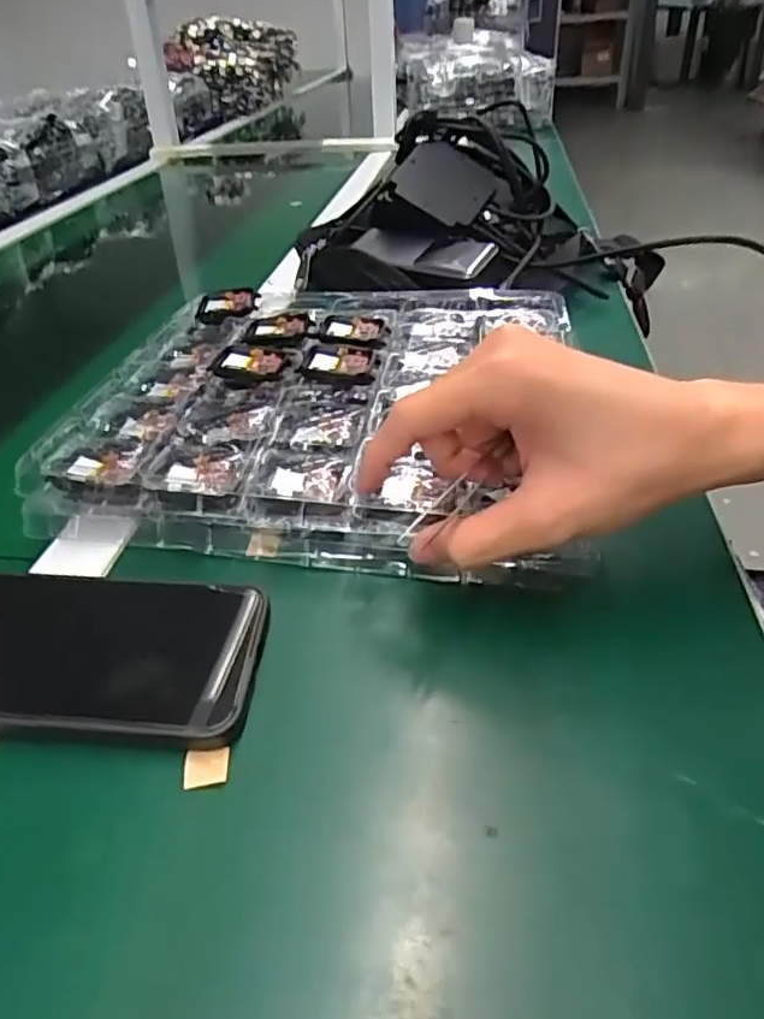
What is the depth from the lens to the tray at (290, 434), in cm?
43.2
